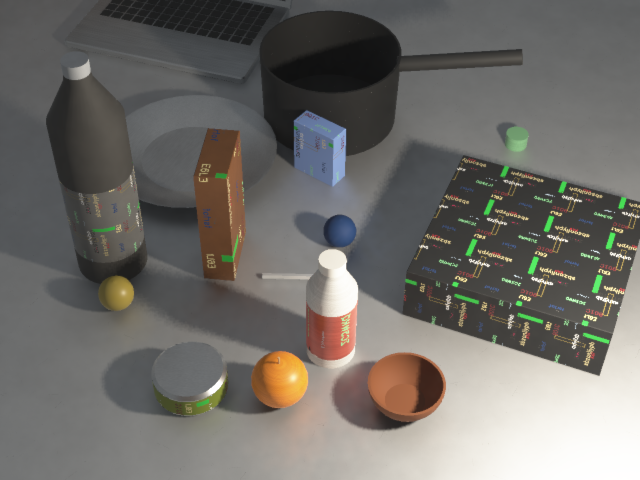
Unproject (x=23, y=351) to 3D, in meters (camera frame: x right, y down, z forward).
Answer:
(-0.351, 0.132, 1.246)

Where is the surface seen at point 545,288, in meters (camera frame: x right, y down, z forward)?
(0.260, 0.056, 1.216)

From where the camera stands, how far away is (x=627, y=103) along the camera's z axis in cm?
158.6

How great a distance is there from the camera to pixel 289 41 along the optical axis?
156.0 centimetres

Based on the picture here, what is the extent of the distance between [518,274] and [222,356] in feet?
1.170

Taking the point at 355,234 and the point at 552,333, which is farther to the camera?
the point at 355,234

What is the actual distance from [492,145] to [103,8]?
2.260 ft

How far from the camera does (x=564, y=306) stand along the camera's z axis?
3.927 ft

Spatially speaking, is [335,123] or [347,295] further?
[335,123]

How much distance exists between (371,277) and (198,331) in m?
0.230

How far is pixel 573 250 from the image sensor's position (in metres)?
1.259

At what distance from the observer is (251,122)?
1522 millimetres

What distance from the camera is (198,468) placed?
1.135m

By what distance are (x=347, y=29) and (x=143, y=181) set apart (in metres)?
0.386

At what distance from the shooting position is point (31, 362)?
1234 mm

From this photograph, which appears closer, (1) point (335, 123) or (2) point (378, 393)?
(2) point (378, 393)

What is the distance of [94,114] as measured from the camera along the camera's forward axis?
115.2cm
